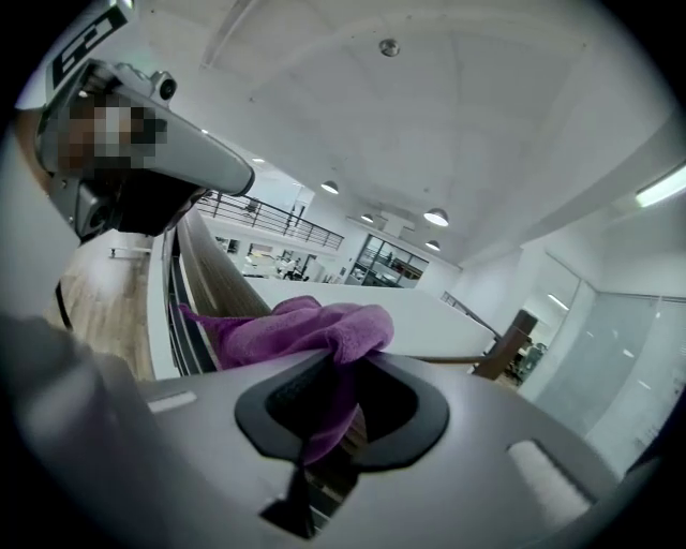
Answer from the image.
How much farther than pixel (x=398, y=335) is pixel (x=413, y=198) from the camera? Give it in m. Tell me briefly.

The depth gap between pixel (x=398, y=335) and the farther pixel (x=413, y=198) is 3.24 m.

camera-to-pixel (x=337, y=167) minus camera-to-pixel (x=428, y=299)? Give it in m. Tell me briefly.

Along the optical axis, pixel (x=337, y=167) is offset behind pixel (x=428, y=299) by 3.78 m.

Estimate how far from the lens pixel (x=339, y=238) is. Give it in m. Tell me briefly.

Measured from the camera, pixel (x=339, y=238) is 8.17 m away.

